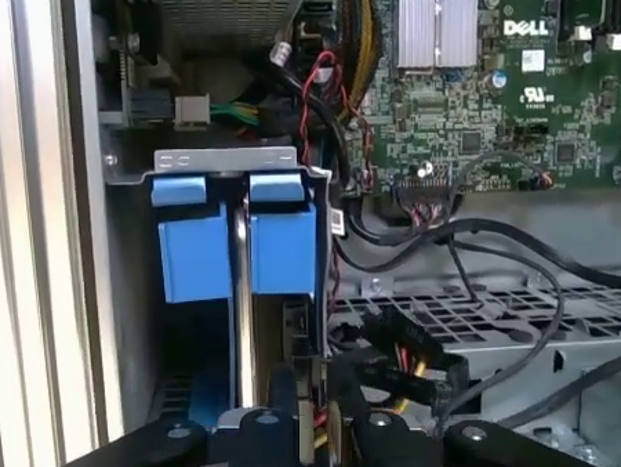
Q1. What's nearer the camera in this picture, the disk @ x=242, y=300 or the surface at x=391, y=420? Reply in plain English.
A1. Weighing the disk @ x=242, y=300 against the surface at x=391, y=420 for camera distance, the nearer is the surface at x=391, y=420.

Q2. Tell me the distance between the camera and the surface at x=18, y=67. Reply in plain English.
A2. The distance between the lens and the surface at x=18, y=67 is 12 inches.

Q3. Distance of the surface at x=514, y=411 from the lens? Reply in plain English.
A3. Looking through the camera, the surface at x=514, y=411 is about 10 inches away.

